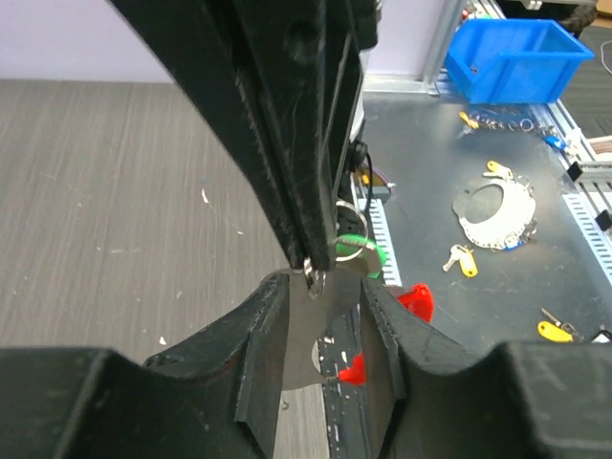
**Question:** Let me know the depth of the spot at (x=533, y=251). [millimetres]
**Answer:** 635

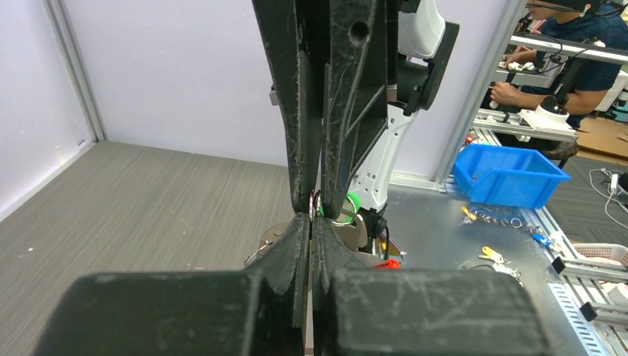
**Question:** Let me know the depth of the spot at (x=58, y=165). [millimetres]
**Answer:** 823

